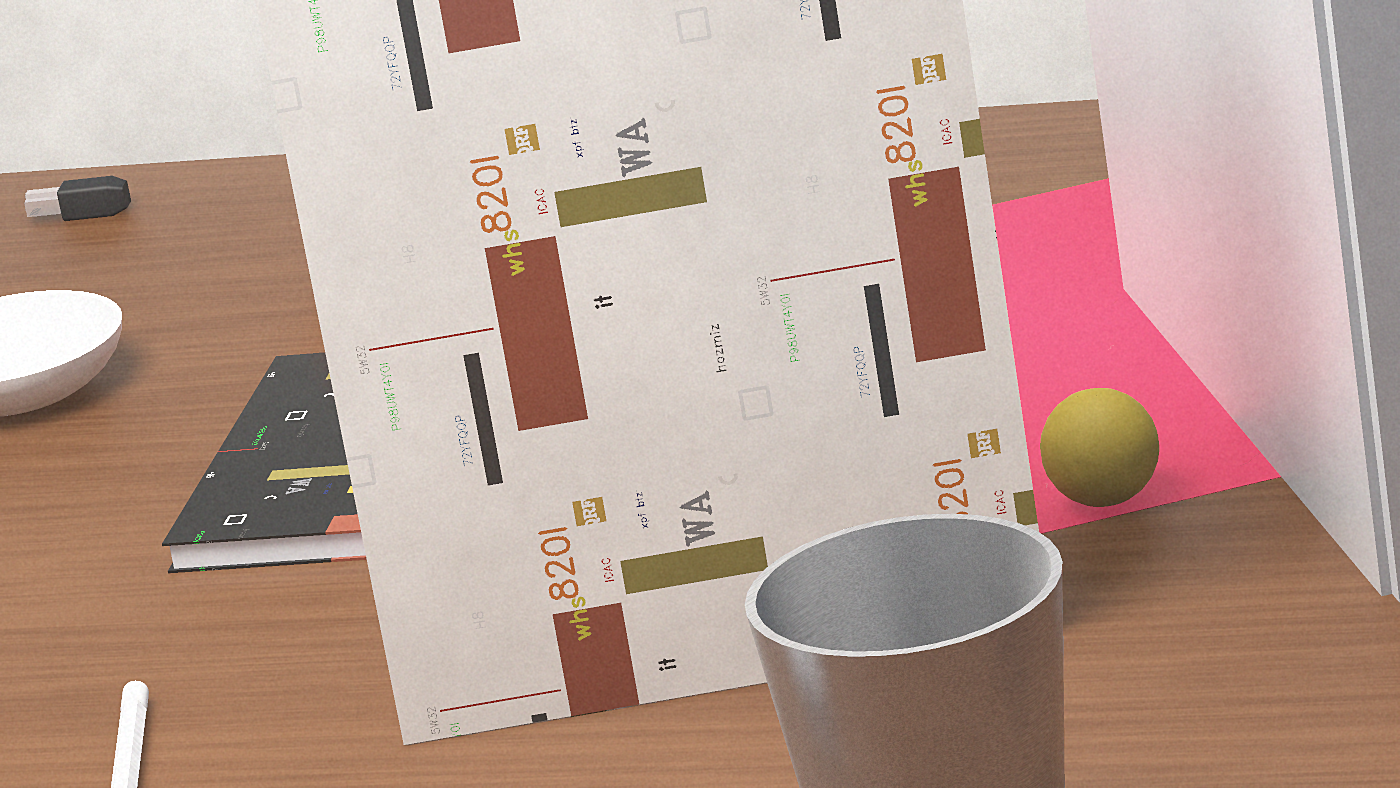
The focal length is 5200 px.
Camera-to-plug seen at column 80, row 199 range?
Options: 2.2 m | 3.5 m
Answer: 2.2 m
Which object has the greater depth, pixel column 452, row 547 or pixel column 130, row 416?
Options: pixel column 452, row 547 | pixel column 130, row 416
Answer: pixel column 130, row 416
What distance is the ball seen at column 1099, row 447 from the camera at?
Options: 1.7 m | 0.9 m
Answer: 1.7 m
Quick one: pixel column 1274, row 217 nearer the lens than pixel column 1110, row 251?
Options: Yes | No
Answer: Yes
